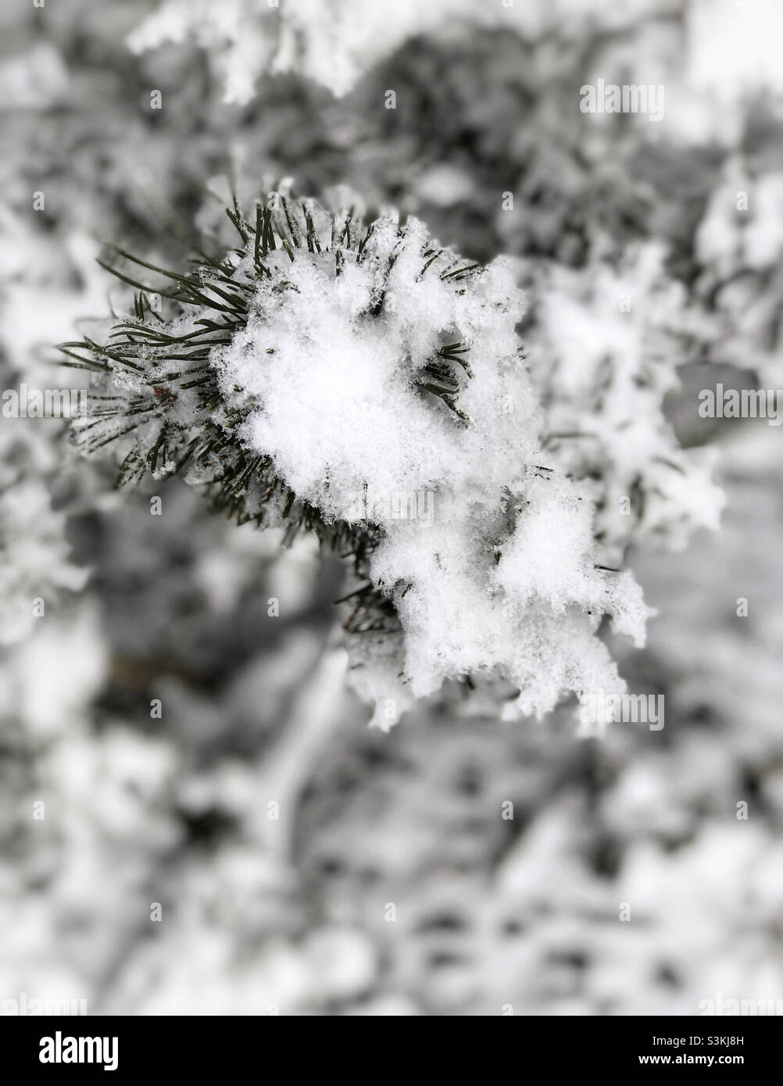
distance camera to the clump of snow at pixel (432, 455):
9.1 inches
